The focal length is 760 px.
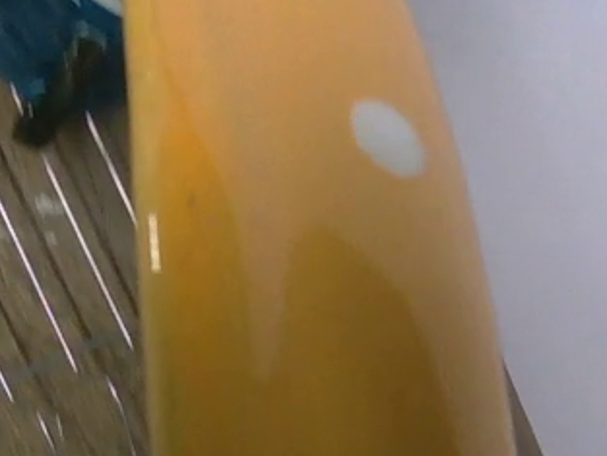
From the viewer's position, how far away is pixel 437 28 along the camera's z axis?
547 mm

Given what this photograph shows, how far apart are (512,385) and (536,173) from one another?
0.578ft

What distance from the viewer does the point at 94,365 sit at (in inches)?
15.44

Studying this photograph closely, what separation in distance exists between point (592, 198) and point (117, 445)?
335 millimetres

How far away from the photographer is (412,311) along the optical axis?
0.195 feet

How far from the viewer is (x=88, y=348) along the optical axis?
393 millimetres

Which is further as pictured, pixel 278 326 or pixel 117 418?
pixel 117 418

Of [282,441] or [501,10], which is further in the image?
[501,10]

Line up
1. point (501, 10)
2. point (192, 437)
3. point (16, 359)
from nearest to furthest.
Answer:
point (192, 437) → point (16, 359) → point (501, 10)

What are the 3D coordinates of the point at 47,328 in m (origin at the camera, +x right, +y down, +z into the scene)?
(-0.125, 0.050, 0.384)

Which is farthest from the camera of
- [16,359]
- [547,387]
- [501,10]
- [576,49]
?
[547,387]

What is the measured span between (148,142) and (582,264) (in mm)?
503

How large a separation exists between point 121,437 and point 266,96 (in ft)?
1.179

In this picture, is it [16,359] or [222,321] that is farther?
[16,359]

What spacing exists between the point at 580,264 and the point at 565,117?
0.341 ft

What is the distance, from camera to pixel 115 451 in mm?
386

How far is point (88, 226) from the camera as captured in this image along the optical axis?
0.413m

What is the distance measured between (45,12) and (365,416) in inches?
12.54

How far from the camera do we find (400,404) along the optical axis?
56 mm

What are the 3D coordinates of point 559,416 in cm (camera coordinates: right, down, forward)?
(19.9, 14.7, 56.4)

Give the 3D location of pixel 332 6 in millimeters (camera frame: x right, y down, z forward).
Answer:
(3, -20, 69)

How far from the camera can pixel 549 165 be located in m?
0.513

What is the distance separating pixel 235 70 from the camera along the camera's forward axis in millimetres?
61
